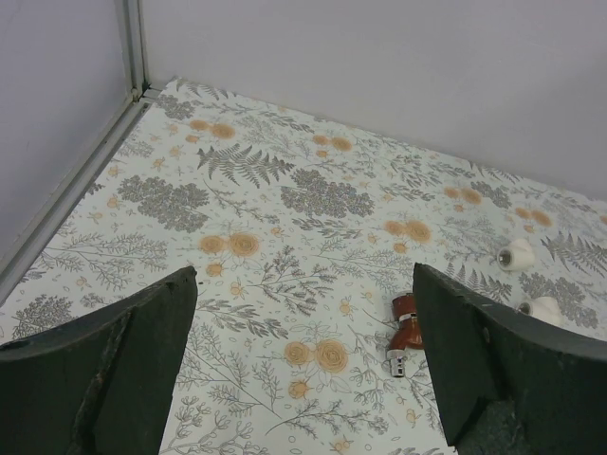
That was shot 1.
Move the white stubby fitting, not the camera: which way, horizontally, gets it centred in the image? left
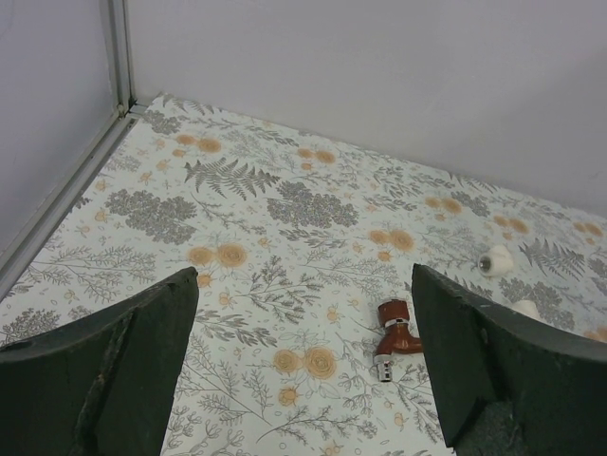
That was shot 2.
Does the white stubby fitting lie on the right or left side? right
